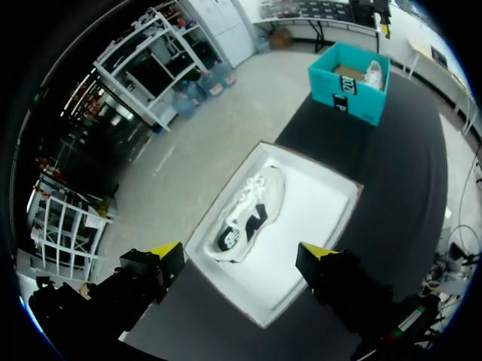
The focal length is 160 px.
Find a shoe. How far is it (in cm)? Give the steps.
Pixel: (254, 207)
Edges: (231, 202), (262, 227)
Apparent span = sqrt((262 - 231)^2 + (227 - 202)^2) = 40 px
Actual span: about 10.0 cm
Depth = focal length * actual span / apparent span = 160 * 10.0 / 40 = 40.0 cm
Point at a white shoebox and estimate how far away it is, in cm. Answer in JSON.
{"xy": [261, 285], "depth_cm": 36.3}
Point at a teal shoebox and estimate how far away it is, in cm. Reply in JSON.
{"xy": [342, 89], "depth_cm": 38.1}
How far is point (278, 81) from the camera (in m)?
1.807
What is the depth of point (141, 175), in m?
2.175
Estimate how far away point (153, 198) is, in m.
1.839
